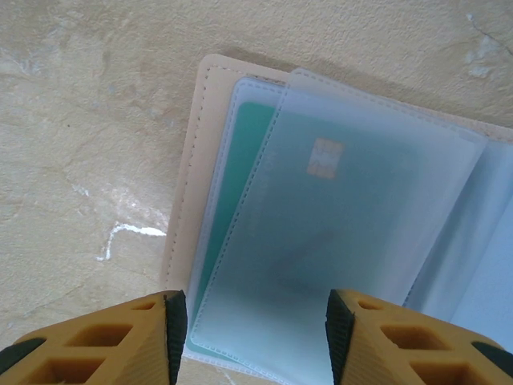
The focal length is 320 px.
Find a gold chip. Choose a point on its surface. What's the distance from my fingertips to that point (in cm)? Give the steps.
Where the fingertips would meet: at (256, 304), depth ≈ 9.4 cm
Gold chip: at (327, 156), depth ≈ 9.1 cm
Ahead = object depth − fingertip depth = 9.1 − 9.4 = -0.3 cm
Right of the fingertips ≈ 2.0 cm
Down from the fingertips ≈ -4.4 cm
Total distance = √(ahead² + right² + down²) = √((-0.3)² + 2.0² + (-4.4)²) = 4.8 cm
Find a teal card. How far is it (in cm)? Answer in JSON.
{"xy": [236, 200], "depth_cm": 9.9}
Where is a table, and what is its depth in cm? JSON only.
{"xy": [80, 120], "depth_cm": 10.9}
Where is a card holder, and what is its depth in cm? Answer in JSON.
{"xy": [195, 184], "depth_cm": 10.8}
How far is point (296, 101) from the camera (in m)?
0.090
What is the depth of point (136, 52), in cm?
10.1
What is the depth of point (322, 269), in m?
0.099
